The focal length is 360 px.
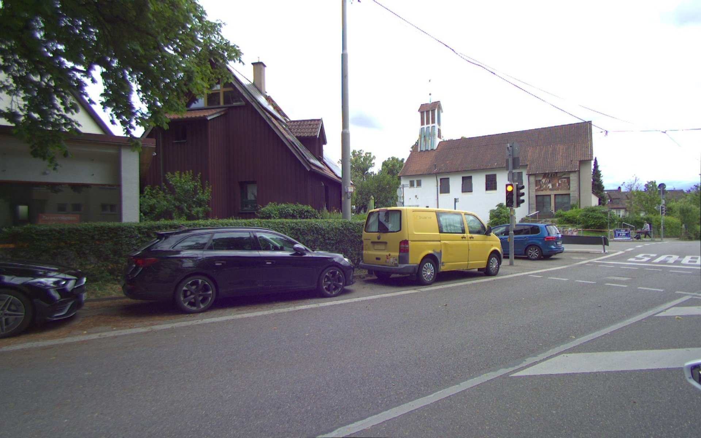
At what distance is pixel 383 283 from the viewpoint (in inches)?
361

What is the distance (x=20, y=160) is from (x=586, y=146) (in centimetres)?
5143

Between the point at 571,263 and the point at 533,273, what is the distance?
12.7 ft

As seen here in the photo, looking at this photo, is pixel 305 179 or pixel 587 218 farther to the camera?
pixel 587 218

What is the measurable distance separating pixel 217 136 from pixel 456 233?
11607 mm

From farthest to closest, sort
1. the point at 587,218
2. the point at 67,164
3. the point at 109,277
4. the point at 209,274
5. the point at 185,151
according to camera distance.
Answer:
the point at 587,218 > the point at 185,151 > the point at 67,164 > the point at 109,277 > the point at 209,274

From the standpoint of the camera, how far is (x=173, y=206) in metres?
14.3

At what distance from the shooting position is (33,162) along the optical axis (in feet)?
36.5

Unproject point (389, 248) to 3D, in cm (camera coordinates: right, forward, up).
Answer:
(91, 901, -63)

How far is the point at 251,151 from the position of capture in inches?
647

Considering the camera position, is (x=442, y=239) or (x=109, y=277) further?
(x=442, y=239)

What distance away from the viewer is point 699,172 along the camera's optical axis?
47.7 metres

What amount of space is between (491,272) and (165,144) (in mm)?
14158

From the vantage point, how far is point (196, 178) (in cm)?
1458

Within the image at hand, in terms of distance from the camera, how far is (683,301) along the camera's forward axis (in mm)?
6875

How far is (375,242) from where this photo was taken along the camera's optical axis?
9.43 m

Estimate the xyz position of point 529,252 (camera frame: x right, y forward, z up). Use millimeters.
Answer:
(7893, 16047, -1327)

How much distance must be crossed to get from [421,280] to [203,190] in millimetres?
9703

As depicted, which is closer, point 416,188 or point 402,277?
point 402,277

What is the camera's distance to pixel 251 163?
16.4 metres

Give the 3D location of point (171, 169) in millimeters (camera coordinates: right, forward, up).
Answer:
(-7943, 15666, 2184)

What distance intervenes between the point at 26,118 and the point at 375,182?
601 inches

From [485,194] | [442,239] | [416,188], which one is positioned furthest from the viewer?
[416,188]
